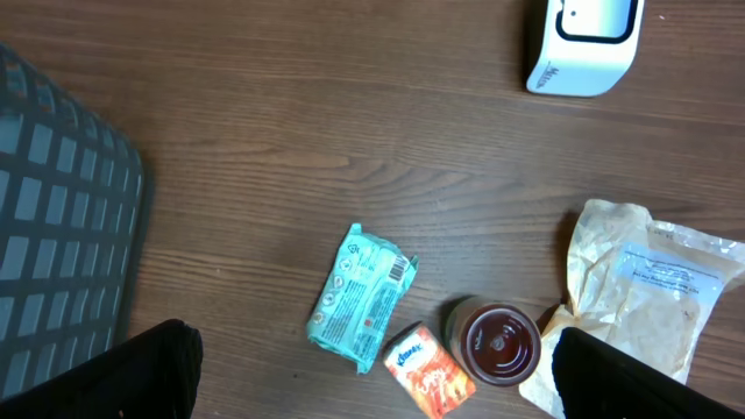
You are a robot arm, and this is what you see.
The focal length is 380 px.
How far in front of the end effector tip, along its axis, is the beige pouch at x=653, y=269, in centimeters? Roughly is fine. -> 20 cm.
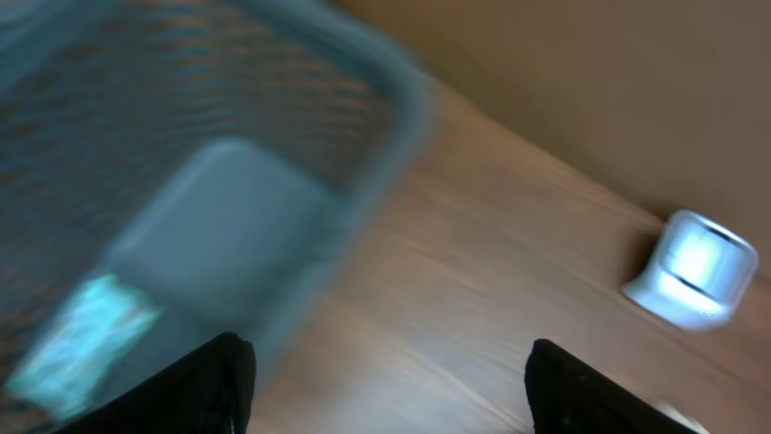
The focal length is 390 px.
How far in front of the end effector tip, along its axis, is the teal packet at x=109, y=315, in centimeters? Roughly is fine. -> 26 cm.
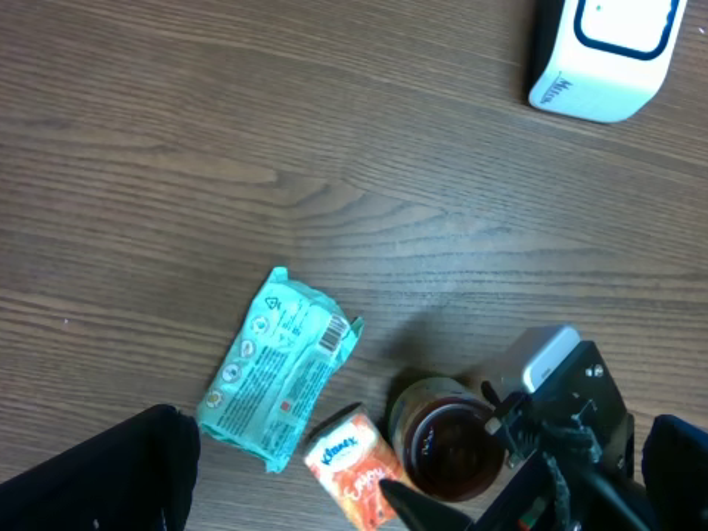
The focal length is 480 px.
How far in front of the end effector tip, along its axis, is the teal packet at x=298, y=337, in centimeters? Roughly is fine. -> 21 cm.
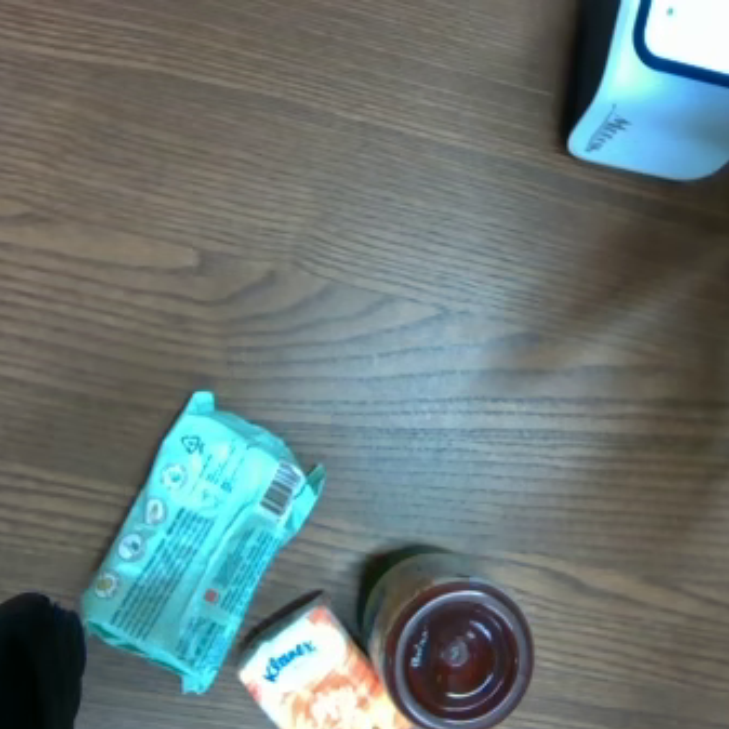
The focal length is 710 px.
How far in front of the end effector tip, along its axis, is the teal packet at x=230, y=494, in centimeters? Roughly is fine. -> 21 cm.
